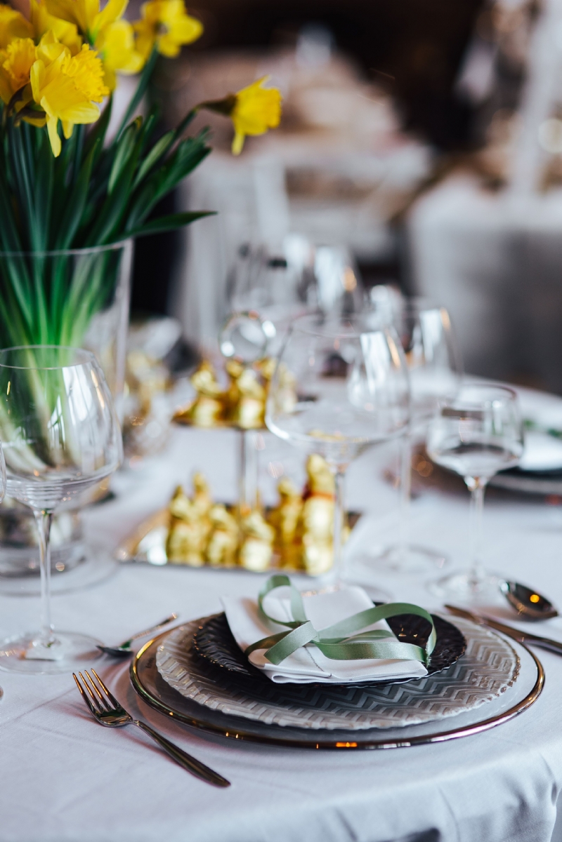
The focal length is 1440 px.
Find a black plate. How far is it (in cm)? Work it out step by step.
Position in the image: (402, 626)
Endpoints: (195, 648), (464, 640)
Apparent size = √((464 − 195)² + (648 − 640)²) = 269 px
Physical size ≈ 20.0 cm
Depth = focal length × physical size ÷ apparent size = 1440 × 20.0 ÷ 269 = 107.1 cm
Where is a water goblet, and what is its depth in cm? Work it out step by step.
Position in the image: (426, 396)
Endpoints: (408, 571), (428, 300)
Apparent size = √((428 − 408)² + (571 − 300)²) = 272 px
Physical size ≈ 27.5 cm
Depth = focal length × physical size ÷ apparent size = 1440 × 27.5 ÷ 272 = 145.6 cm
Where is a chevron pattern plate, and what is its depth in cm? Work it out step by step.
Position in the image: (345, 702)
Endpoints: (171, 686), (512, 683)
Apparent size = √((512 − 171)² + (686 − 683)²) = 341 px
Physical size ≈ 24.0 cm
Depth = focal length × physical size ÷ apparent size = 1440 × 24.0 ÷ 341 = 101.3 cm
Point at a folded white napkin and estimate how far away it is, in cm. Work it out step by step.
Position in the image: (310, 654)
Endpoints: (226, 614), (426, 671)
Apparent size = √((426 − 226)² + (671 − 614)²) = 208 px
Physical size ≈ 15.5 cm
Depth = focal length × physical size ÷ apparent size = 1440 × 15.5 ÷ 208 = 107.3 cm
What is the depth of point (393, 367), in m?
1.224
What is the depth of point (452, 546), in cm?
140.9
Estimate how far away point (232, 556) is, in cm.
137.1
